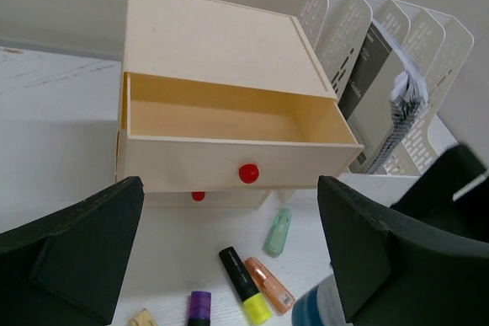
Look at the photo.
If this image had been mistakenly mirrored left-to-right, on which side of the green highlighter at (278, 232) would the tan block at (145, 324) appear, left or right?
right

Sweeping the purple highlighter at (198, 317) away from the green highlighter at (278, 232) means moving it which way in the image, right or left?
left

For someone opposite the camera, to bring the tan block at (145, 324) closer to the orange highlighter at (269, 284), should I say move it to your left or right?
left

